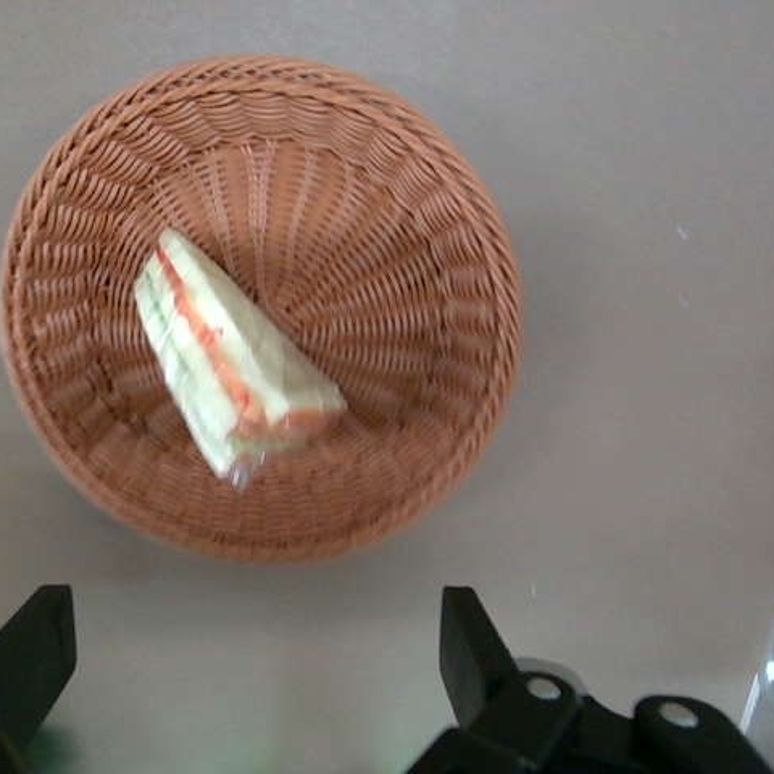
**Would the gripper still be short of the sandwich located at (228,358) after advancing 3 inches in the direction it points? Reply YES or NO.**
YES.

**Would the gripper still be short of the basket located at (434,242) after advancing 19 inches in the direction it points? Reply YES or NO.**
NO.

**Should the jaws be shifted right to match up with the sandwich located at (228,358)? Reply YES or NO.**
NO.

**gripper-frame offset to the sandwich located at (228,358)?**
Left: 1.0 inches, up: 1.8 inches and forward: 6.0 inches.

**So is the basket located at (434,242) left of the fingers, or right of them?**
Right.

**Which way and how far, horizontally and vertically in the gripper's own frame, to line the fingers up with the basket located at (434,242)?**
Right: 3.4 inches and up: 4.2 inches.

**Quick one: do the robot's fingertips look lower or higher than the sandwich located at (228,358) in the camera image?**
Lower.

